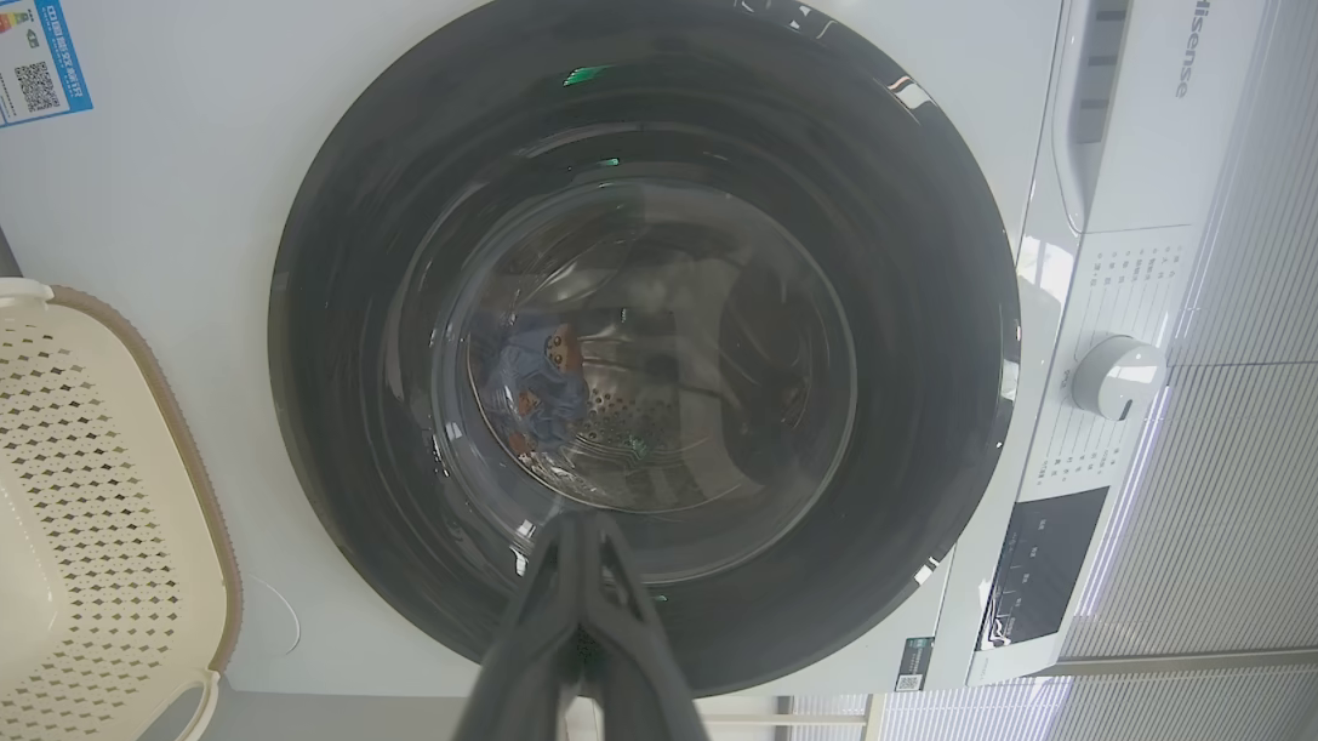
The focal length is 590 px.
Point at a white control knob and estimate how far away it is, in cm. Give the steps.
Pixel: (1122, 374)
Endpoints: (1103, 416), (1135, 340)
Span in the image = √((1135 - 1103)² + (416 - 340)²) = 82 px
Real span ≈ 5.0 cm
Depth = focal length · real span / span in the image = 590 · 5.0 / 82 = 36.0 cm
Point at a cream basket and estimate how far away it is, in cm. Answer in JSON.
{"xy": [33, 586], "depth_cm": 41.0}
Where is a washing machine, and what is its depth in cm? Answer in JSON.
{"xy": [712, 268], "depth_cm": 39.1}
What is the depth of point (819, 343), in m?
0.39
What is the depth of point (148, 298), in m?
0.41
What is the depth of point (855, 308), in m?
0.36
